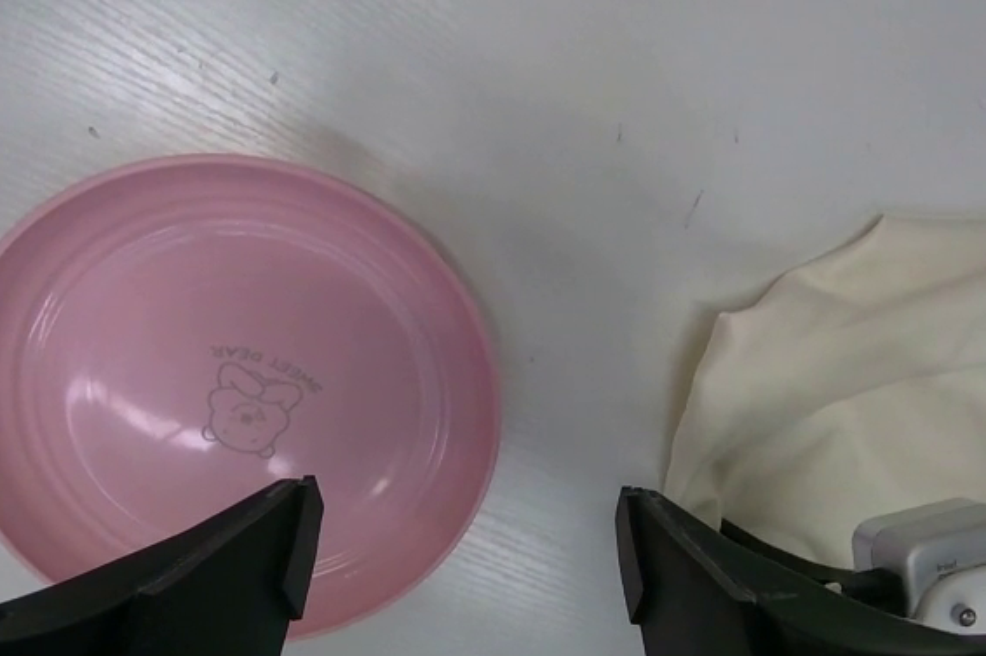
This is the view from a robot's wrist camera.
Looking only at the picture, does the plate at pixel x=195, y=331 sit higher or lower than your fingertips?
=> higher
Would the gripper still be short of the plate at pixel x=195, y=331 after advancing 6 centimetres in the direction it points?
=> yes
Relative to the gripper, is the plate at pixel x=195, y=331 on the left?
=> yes
